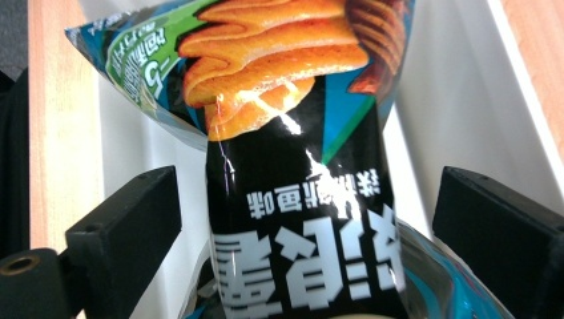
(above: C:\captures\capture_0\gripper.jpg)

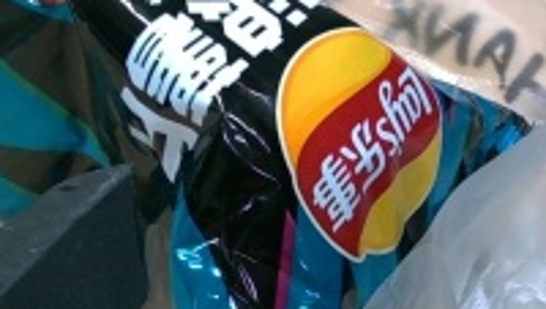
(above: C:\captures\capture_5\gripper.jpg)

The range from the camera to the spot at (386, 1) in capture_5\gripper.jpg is 25.9 centimetres.
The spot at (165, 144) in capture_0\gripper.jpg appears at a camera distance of 18.8 centimetres.
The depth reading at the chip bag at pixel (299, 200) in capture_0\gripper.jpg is 7.0 centimetres.
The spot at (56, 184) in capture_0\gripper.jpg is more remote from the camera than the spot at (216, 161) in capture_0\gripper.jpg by 10.7 centimetres.
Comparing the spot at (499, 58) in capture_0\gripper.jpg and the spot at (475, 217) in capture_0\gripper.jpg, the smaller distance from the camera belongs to the spot at (475, 217) in capture_0\gripper.jpg.
